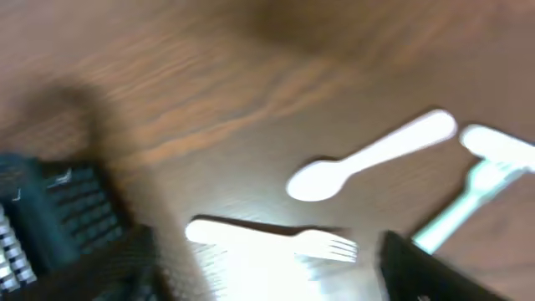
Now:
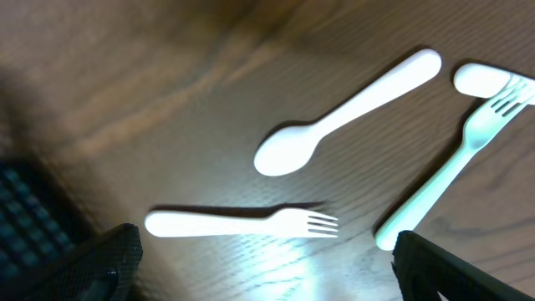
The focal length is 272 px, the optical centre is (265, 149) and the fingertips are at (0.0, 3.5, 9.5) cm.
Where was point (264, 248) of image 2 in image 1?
[287, 263]
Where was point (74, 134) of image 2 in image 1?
[140, 145]
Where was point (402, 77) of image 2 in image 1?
[419, 130]
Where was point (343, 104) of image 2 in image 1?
[367, 146]
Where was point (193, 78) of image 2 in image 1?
[247, 110]
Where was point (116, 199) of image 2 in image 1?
[165, 205]
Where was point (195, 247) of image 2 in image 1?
[226, 256]
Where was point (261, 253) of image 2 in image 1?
[283, 267]
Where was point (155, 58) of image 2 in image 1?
[217, 92]
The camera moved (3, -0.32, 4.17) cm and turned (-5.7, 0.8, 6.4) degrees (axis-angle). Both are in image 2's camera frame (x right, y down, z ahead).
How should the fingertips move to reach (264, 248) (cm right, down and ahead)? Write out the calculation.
Match in image 1: (287, 263)
Lens distortion: small
Without the rotation = (287, 263) rotated by (5.7, -0.8, -6.4) degrees = (293, 229)
Parallax in x = 293 - 264 = 29 px
Pixels from centre = 293 - 265 = 28 px
Depth = (focal length * move right - pixels from centre * move ahead) / parallax = (272 * 3 - 28 * 4.17) / 29 = (816 - 116.76) / 29 = 699.24 / 29 = 24.1 cm
Right of the camera = (x - centre x) * depth / focal length = (264 - 265) * 24.1 / 272 = -0.1 cm
Down from the camera = (y - centre y) * depth / focal length = (248 - 149) * 24.1 / 272 = 8.8 cm
Offset = (right, down, depth) - fingertips = (-0.1, 8.8, 24.1) - (0.0, 3.5, 9.5) = (-0.1, 5.3, 14.6) cm
If I closed now, would that point be between the fingertips? no
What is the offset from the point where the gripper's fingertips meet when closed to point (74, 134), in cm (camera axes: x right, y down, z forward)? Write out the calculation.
Match in image 1: (140, 145)
Lens distortion: small
Without the rotation = (140, 145) rotated by (5.7, -0.8, -6.4) degrees = (134, 132)
Parallax in x = 134 - 74 = 60 px
Pixels from centre = 134 - 265 = -131 px
Depth = (focal length * move right - pixels from centre * move ahead) / parallax = (272 * 3 - (-131) * 4.17) / 60 = (816 - (-546.27)) / 60 = 1362.27 / 60 = 22.7 cm
Right of the camera ~ -16.1 cm
Down from the camera ~ -1.3 cm
Offset = (right, down, depth) - fingertips = (-16.1, -1.3, 22.7) - (0.0, 3.5, 9.5) = (-16.1, -4.8, 13.2) cm
If I closed now, would that point be between the fingertips? no
